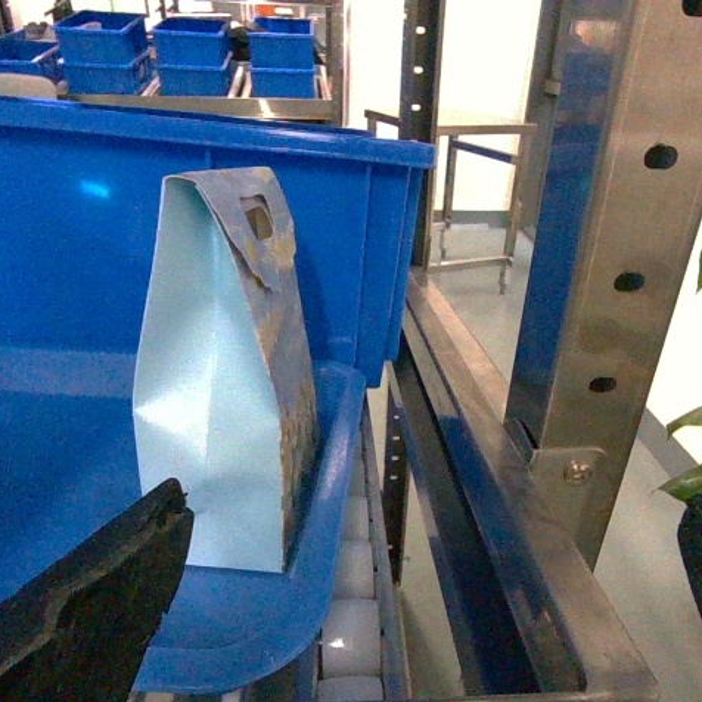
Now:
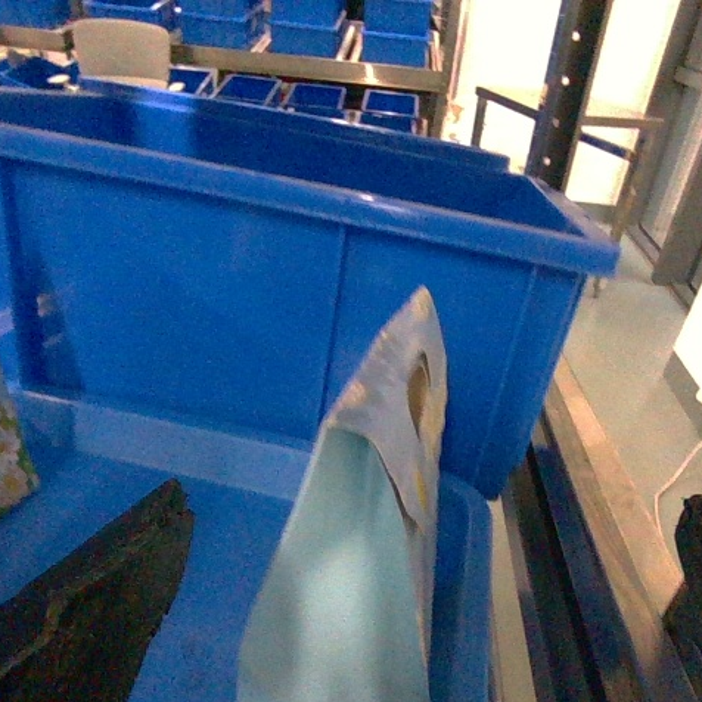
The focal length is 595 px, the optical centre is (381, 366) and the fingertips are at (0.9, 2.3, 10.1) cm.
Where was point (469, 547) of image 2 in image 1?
[346, 399]
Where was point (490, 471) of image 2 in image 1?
[365, 354]
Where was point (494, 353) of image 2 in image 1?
[350, 246]
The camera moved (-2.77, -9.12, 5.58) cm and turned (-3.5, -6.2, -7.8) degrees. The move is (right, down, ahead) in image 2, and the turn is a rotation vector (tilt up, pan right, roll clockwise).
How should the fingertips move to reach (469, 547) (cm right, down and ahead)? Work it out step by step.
Match in image 1: (346, 399)
Lens distortion: small
With the camera's turn undone = (346, 399) rotated by (3.5, 6.2, 7.8) degrees = (409, 362)
Shift in y = 362 - 547 = -185 px
Pixels from centre = 362 - 366 = -4 px
Depth = (focal length * move down - pixels from centre * move ahead) / shift = (595 * (-9.12) - (-4) * 5.58) / (-185) = (-5426.4 - (-22.32)) / (-185) = -5404.08 / (-185) = 29.2 cm
Right of the camera = (x - centre x) * depth / focal length = (469 - 381) * 29.2 / 595 = 4.3 cm
Down from the camera = (y - centre y) * depth / focal length = (547 - 366) * 29.2 / 595 = 8.9 cm
Offset = (right, down, depth) - fingertips = (4.3, 8.9, 29.2) - (0.9, 2.3, 10.1) = (3.4, 6.6, 19.1) cm
Between the fingers? no
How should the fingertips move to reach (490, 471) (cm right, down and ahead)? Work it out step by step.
Match in image 1: (365, 354)
Lens distortion: small
With the camera's turn undone = (365, 354) rotated by (3.5, 6.2, 7.8) degrees = (434, 320)
Shift in y = 320 - 471 = -151 px
Pixels from centre = 320 - 366 = -46 px
Depth = (focal length * move down - pixels from centre * move ahead) / shift = (595 * (-9.12) - (-46) * 5.58) / (-151) = (-5426.4 - (-256.68)) / (-151) = -5169.72 / (-151) = 34.2 cm
Right of the camera = (x - centre x) * depth / focal length = (490 - 381) * 34.2 / 595 = 6.3 cm
Down from the camera = (y - centre y) * depth / focal length = (471 - 366) * 34.2 / 595 = 6.0 cm
Offset = (right, down, depth) - fingertips = (6.3, 6.0, 34.2) - (0.9, 2.3, 10.1) = (5.4, 3.7, 24.1) cm
Between the fingers? no
